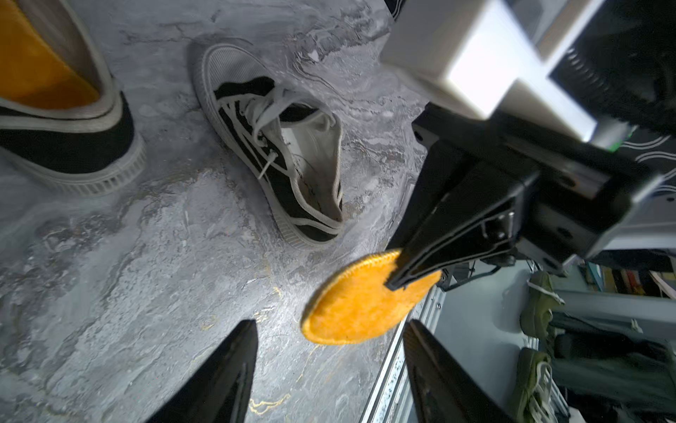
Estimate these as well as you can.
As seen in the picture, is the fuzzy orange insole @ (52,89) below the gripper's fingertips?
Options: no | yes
no

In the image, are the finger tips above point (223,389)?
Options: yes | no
yes

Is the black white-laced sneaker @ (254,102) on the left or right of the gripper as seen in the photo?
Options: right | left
left

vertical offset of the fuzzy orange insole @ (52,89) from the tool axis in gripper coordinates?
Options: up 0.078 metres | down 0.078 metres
up 0.078 metres

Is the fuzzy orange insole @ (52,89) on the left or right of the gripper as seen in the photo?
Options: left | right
left

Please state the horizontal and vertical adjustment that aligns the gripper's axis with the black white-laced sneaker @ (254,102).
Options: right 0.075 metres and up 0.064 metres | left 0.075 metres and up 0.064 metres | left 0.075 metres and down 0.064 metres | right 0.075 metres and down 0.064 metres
left 0.075 metres and up 0.064 metres

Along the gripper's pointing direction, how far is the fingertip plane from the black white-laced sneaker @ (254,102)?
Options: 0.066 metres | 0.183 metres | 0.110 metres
0.183 metres

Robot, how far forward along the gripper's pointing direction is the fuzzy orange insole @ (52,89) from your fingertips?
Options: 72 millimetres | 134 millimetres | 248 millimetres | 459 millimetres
134 millimetres

